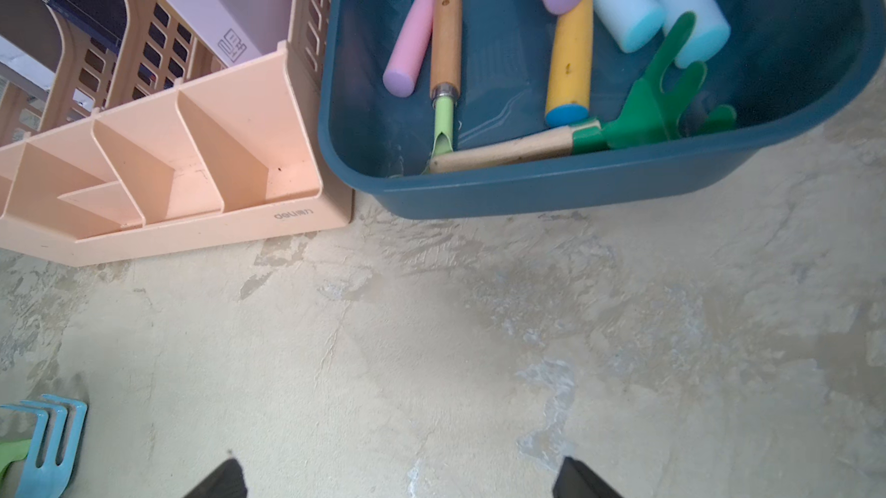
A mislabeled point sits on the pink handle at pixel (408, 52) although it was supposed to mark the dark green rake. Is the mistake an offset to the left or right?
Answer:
Left
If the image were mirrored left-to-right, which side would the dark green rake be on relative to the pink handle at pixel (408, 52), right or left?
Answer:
Left
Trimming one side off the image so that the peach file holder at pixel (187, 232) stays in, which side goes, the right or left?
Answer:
Right
